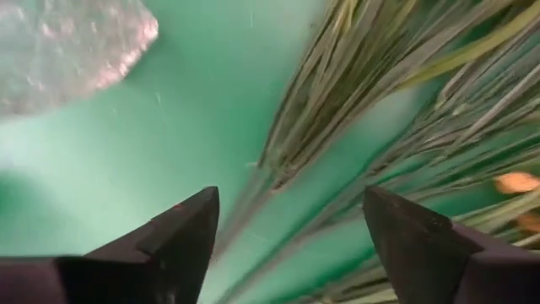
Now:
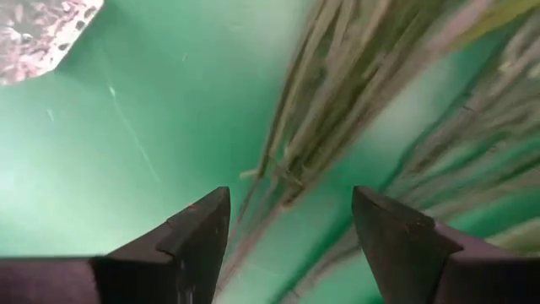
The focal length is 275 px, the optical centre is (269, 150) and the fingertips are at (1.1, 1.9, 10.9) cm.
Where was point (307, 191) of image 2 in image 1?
[293, 180]
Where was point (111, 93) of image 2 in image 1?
[157, 99]
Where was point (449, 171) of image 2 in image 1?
[406, 172]
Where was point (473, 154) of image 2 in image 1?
[422, 164]
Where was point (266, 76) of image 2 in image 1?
[271, 92]
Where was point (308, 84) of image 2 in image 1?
[297, 104]
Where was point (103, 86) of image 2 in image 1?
[152, 94]
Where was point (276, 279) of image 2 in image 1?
[266, 244]
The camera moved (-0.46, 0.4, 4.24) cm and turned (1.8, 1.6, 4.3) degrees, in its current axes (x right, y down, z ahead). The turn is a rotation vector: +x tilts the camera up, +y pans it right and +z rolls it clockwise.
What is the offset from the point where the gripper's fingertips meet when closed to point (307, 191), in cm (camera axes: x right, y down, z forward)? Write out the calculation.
Match in image 1: (293, 180)
Lens distortion: small
Without the rotation = (293, 180) rotated by (-1.8, -1.6, -4.3) degrees = (288, 187)
Shift in x = 288 - 307 = -19 px
Pixels from centre = 288 - 269 = 19 px
Depth = (focal length · move right - pixels from centre · move ahead) / shift = (275 · (-0.46) - 19 · 4.24) / (-19) = (-126.5 - 80.56) / (-19) = -207.06 / (-19) = 10.9 cm
Right of the camera = (x - centre x) · depth / focal length = (307 - 269) · 10.9 / 275 = 1.5 cm
Down from the camera = (y - centre y) · depth / focal length = (191 - 150) · 10.9 / 275 = 1.6 cm
Offset = (right, down, depth) - fingertips = (1.5, 1.6, 10.9) - (1.1, 1.9, 10.9) = (0.4, -0.3, 0.0) cm
Would closing now pinch that exact spot? yes
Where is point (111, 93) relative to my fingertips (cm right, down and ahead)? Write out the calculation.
Match in image 1: (157, 99)
Lens distortion: small
Without the rotation = (157, 99) rotated by (-1.8, -1.6, -4.3) degrees = (145, 116)
Shift in x = 145 - 111 = 34 px
Pixels from centre = 145 - 269 = -124 px
Depth = (focal length · move right - pixels from centre · move ahead) / shift = (275 · (-0.46) - (-124) · 4.24) / 34 = (-126.5 - (-525.76)) / 34 = 399.26 / 34 = 11.7 cm
Right of the camera = (x - centre x) · depth / focal length = (111 - 269) · 11.7 / 275 = -6.7 cm
Down from the camera = (y - centre y) · depth / focal length = (93 - 150) · 11.7 / 275 = -2.4 cm
Offset = (right, down, depth) - fingertips = (-6.7, -2.4, 11.7) - (1.1, 1.9, 10.9) = (-7.8, -4.3, 0.8) cm
Would closing now pinch that exact spot? no
